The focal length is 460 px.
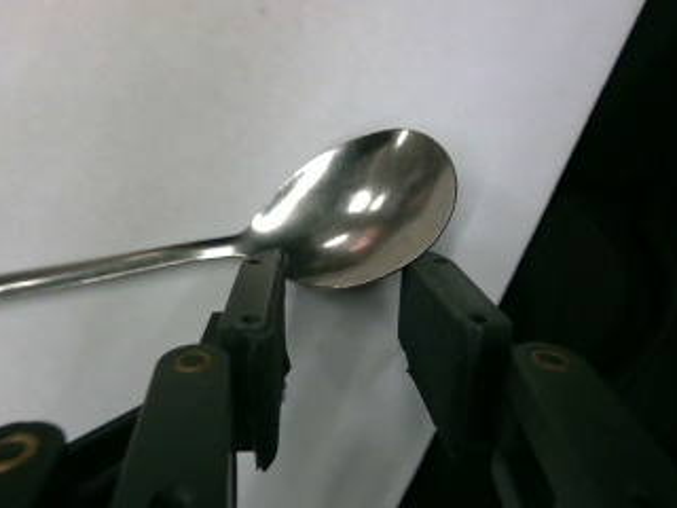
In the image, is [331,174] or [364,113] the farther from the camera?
[364,113]

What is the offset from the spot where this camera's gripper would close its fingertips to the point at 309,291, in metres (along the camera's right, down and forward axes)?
(-0.009, 0.002, 0.003)

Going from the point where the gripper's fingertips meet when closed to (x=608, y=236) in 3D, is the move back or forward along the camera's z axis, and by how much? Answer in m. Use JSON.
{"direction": "forward", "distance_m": 0.063}

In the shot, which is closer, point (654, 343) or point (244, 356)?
point (244, 356)

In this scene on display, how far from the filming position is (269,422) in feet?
0.226

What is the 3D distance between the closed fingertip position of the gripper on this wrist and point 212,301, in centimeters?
3.5

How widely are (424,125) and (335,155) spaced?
32mm

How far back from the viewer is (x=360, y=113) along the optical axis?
0.120 metres

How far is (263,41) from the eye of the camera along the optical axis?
121 millimetres

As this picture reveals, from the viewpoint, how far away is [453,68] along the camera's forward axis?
12.0cm

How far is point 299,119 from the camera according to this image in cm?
12.0

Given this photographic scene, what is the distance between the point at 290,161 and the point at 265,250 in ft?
0.099

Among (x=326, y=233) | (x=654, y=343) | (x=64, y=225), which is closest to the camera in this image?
(x=326, y=233)

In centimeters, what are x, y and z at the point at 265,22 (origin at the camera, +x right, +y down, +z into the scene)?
(-2.0, -6.2, 12.1)

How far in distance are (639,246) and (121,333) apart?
0.178 meters

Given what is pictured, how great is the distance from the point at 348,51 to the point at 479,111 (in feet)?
0.122

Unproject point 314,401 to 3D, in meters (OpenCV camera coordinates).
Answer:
(-0.006, 0.037, 0.116)

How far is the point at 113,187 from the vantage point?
0.119 m

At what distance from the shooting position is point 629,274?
0.172 metres

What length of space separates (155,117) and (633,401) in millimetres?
179

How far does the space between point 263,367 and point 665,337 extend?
6.20 inches

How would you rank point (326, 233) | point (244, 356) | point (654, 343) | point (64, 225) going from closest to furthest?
point (244, 356)
point (326, 233)
point (64, 225)
point (654, 343)

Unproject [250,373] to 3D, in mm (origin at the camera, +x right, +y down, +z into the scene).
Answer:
(-13, 18, 66)

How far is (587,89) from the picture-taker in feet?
0.393

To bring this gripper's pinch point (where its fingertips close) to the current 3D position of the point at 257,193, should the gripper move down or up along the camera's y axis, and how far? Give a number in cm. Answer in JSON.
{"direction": "up", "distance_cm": 2.3}

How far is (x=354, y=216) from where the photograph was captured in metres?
0.095

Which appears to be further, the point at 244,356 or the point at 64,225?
the point at 64,225
